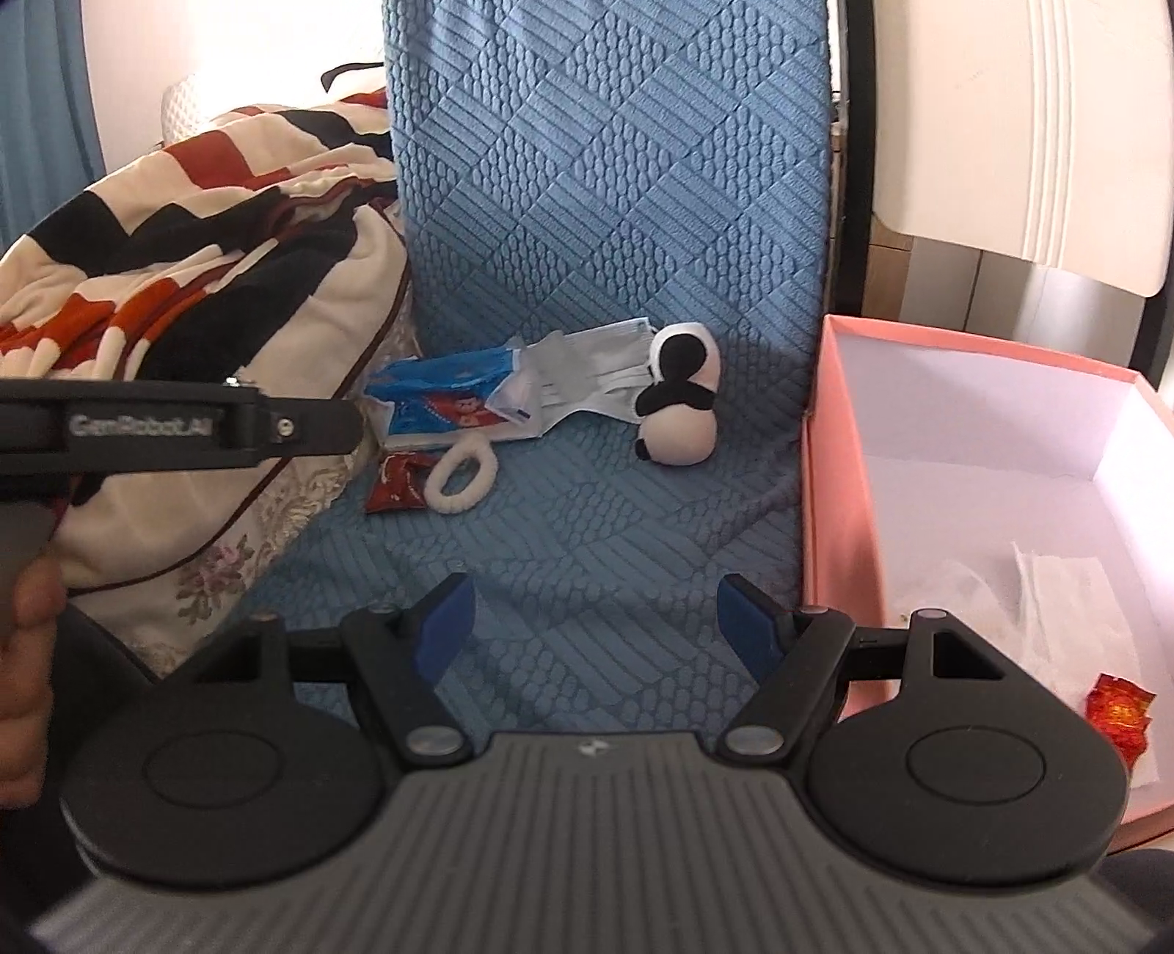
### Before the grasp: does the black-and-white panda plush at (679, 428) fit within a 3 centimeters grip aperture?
Nope

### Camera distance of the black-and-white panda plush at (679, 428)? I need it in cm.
39.3 centimeters

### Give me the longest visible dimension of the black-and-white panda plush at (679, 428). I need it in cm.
10.5 centimeters

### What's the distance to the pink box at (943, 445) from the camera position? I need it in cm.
38.4 centimeters

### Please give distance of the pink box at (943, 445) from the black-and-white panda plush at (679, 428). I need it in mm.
226 millimeters

